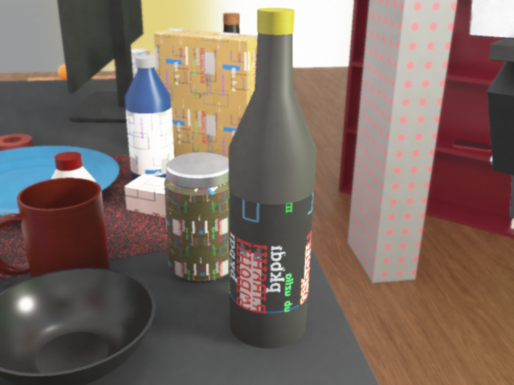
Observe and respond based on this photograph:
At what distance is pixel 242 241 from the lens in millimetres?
498

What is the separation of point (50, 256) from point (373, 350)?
4.287 ft

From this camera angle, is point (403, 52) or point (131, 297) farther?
point (403, 52)

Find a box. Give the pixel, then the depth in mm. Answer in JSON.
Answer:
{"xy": [206, 85], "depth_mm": 901}

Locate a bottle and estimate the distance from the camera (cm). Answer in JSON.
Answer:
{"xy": [271, 197], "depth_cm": 47.1}

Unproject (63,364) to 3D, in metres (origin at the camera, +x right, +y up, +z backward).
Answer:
(-0.171, -0.153, -0.506)

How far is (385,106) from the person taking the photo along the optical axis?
1.808m

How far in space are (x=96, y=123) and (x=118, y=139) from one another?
11.7cm

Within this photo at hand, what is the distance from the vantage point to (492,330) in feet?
5.868

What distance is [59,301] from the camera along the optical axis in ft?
1.841

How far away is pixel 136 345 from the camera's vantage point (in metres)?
0.473

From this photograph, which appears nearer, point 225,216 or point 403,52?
point 225,216

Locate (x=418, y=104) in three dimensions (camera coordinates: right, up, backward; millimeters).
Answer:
(501, 272, -1765)

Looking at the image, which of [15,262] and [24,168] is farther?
[24,168]

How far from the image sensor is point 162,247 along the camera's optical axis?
0.704m

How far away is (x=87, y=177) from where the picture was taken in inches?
26.09

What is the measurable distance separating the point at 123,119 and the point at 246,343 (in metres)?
0.736

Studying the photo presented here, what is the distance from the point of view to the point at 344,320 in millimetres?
576

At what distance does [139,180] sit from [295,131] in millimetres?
393
